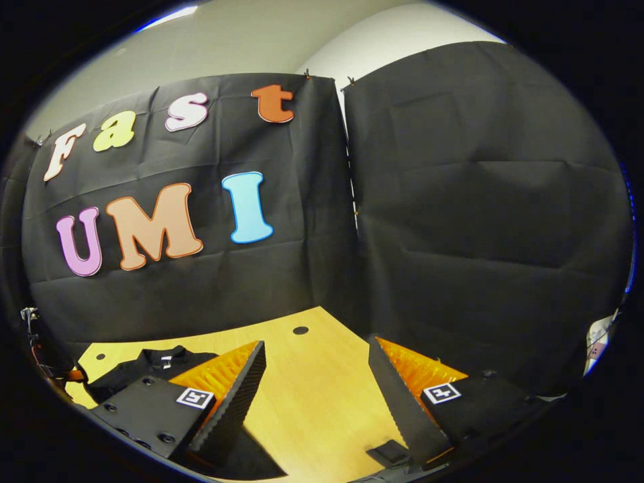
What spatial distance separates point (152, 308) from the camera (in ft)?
2.067

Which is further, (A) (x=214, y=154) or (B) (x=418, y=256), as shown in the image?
(B) (x=418, y=256)

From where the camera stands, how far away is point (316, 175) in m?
0.922

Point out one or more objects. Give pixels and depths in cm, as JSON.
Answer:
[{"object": "table", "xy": [314, 402], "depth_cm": 35.0}, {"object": "garment", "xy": [153, 365], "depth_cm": 40.6}]

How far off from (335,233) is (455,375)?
0.912 meters

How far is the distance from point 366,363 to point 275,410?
10.85 inches

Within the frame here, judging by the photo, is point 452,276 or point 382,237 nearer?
point 452,276

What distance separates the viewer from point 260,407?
0.329m

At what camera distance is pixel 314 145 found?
0.912 meters

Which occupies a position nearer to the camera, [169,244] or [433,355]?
[169,244]

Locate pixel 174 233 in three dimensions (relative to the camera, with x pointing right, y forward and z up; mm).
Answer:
(-528, 675, 46)

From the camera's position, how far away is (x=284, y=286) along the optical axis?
2.832 feet

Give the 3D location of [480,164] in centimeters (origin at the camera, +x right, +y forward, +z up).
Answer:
(53.7, 56.8, 31.4)

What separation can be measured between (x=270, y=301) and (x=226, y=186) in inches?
21.20

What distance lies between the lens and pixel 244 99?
75.8cm

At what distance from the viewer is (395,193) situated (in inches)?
35.04

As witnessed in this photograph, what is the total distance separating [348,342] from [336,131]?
3.414ft

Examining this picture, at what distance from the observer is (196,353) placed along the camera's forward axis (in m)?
0.519
